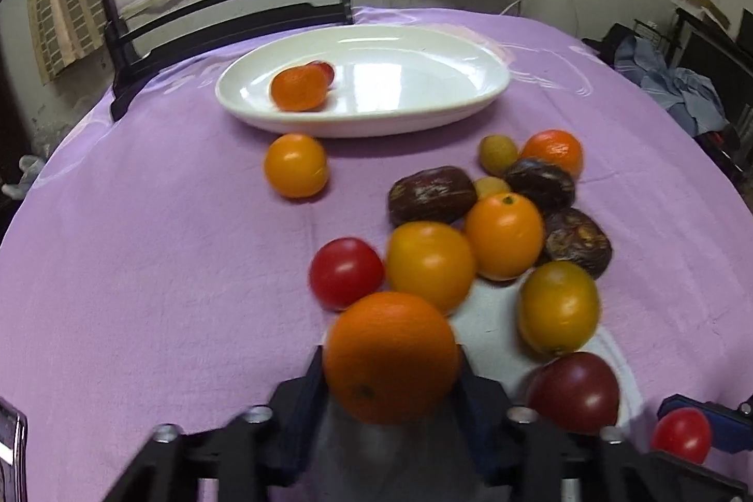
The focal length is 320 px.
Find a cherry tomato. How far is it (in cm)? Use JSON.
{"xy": [345, 270], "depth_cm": 12.3}
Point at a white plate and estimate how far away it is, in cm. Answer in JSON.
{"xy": [400, 79], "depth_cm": 25.4}
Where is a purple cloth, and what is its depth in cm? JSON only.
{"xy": [147, 293], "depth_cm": 13.9}
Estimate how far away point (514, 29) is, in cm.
37.8
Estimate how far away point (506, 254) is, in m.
0.125
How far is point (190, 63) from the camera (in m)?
0.325
